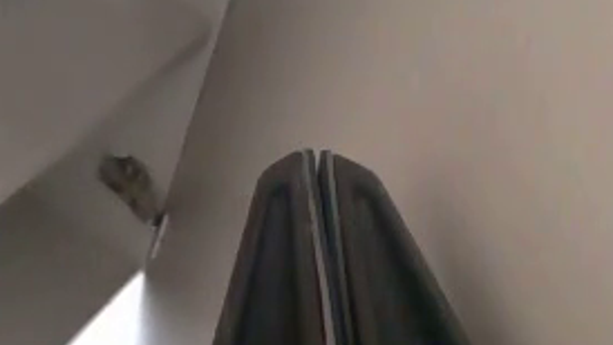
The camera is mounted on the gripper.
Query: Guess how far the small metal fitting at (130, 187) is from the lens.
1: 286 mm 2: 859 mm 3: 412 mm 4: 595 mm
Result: 4
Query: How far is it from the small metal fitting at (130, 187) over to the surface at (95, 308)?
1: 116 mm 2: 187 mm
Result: 1
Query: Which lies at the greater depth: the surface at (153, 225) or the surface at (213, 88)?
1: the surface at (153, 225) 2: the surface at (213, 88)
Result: 1
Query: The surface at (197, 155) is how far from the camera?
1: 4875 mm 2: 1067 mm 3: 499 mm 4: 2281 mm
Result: 3
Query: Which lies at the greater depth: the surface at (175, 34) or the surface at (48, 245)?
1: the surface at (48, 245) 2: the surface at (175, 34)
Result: 1
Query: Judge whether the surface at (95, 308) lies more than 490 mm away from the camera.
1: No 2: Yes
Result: 2
